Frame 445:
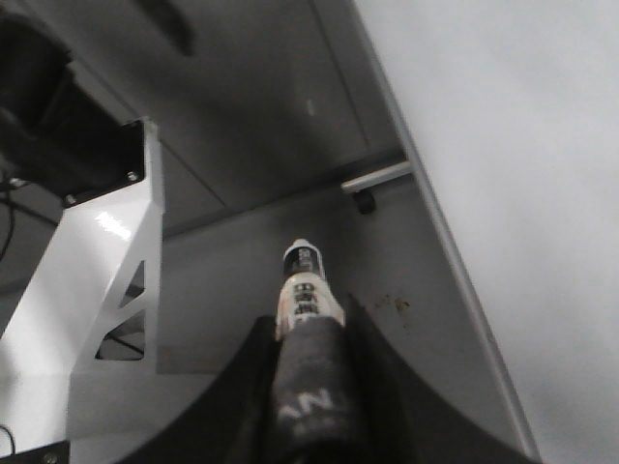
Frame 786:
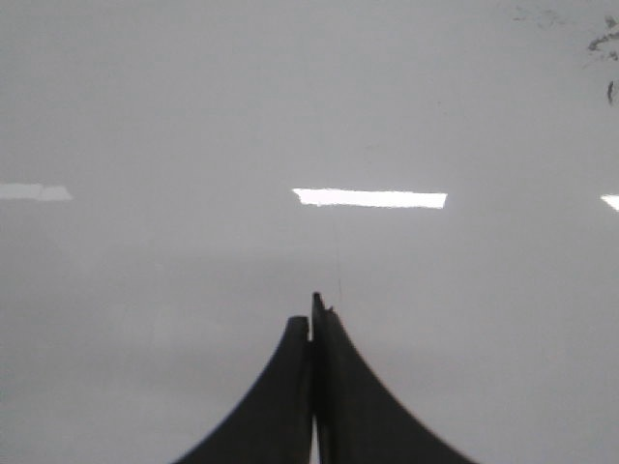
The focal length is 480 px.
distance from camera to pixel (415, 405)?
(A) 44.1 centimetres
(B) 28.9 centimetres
B
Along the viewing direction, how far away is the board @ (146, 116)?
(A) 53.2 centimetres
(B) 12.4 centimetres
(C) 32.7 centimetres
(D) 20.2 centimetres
C
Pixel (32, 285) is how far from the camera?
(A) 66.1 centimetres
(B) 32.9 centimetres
B
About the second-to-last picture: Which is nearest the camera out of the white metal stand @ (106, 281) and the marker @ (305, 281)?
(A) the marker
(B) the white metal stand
A
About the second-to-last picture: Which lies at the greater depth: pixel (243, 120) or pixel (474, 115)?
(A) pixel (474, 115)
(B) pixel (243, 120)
B
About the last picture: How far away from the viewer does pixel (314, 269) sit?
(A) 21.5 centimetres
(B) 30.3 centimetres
B
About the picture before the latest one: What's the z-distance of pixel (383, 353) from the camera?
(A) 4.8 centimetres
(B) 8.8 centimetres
B
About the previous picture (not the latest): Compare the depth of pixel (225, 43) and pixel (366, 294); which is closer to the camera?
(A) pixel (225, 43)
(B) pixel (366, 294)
A
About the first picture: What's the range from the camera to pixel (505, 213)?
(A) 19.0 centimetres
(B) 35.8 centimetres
B
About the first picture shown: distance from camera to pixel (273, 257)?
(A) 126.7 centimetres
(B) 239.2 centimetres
A
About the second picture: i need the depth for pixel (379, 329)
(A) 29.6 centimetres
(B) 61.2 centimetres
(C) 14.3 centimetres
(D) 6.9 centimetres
A
